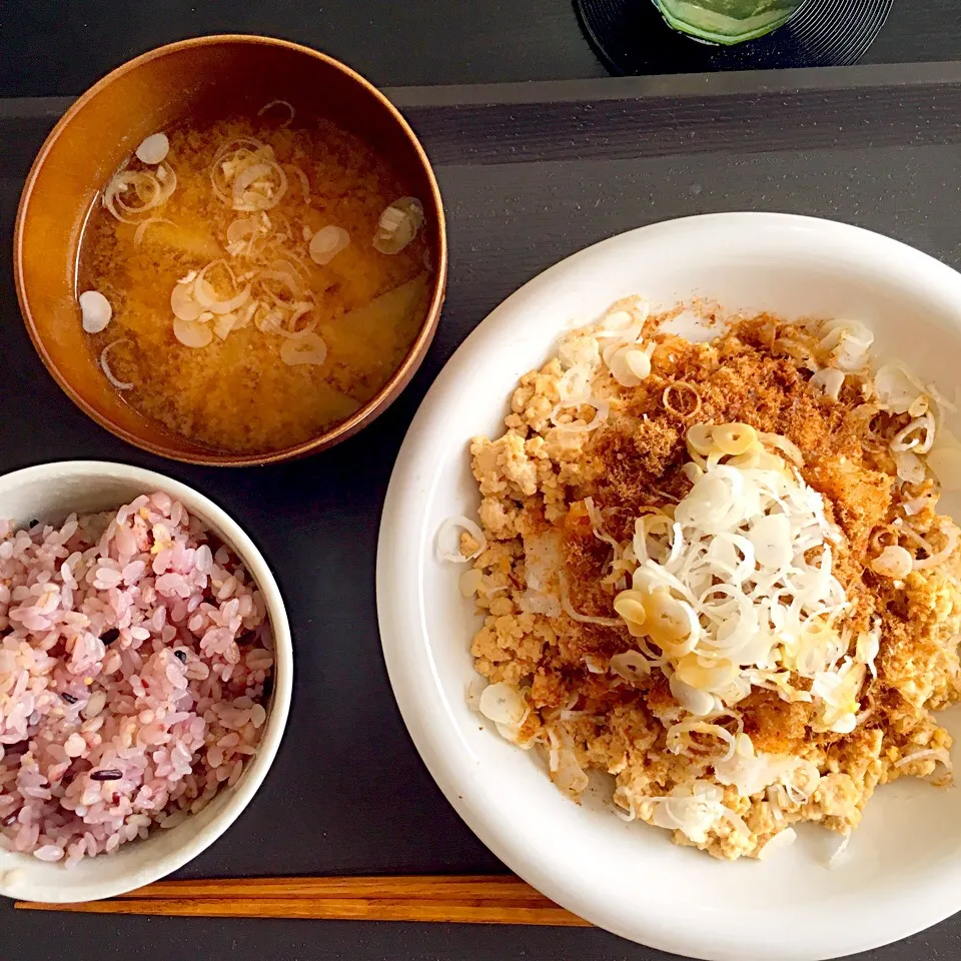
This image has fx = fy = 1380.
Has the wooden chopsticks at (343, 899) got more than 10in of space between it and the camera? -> Yes
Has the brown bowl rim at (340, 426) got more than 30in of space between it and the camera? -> No
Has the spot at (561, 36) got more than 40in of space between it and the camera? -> No
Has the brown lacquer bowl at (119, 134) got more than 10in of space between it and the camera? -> Yes
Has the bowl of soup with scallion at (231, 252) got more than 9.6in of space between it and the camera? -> Yes
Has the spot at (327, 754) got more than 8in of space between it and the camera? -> Yes
